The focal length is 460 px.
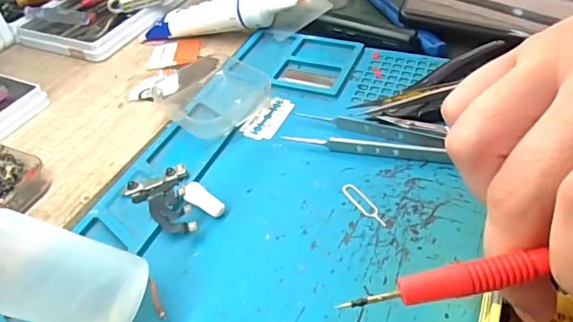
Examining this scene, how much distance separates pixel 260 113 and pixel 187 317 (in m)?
0.141

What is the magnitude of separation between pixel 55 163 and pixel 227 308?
156 mm

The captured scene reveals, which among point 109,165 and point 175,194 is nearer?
point 175,194

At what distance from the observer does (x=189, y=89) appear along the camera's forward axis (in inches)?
12.23

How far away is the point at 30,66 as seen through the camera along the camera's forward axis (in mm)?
367

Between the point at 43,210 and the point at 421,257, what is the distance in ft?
0.668

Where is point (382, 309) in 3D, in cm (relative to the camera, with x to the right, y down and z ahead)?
(4.1, 6.3, 19.3)

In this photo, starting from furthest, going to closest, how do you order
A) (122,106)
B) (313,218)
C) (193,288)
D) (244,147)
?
(122,106) → (244,147) → (313,218) → (193,288)

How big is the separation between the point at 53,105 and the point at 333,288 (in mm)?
248

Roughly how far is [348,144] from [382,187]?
32 millimetres

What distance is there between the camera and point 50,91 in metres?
0.339

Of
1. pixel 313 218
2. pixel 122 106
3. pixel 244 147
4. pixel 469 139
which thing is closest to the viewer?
pixel 469 139

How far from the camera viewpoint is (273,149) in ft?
0.884

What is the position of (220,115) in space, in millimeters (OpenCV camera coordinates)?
(-42, -29, 289)

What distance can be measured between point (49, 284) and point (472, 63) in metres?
0.277

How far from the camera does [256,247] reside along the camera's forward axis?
0.220 m

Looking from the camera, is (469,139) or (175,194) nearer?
(469,139)

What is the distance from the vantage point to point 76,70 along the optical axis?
1.181 ft

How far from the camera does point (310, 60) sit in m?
0.334

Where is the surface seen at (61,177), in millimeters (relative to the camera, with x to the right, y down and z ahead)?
(-134, 10, 271)

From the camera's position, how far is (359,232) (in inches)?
8.69

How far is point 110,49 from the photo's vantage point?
1.207 feet

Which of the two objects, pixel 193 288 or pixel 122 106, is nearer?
pixel 193 288
